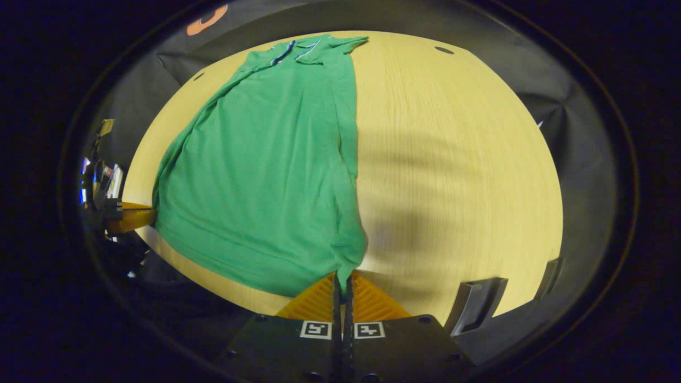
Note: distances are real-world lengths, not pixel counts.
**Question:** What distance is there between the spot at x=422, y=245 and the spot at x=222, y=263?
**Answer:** Close to 198 millimeters.

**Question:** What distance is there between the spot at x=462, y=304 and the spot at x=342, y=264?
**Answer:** Close to 116 millimeters.

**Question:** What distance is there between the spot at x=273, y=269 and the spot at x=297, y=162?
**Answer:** Close to 116 millimeters.

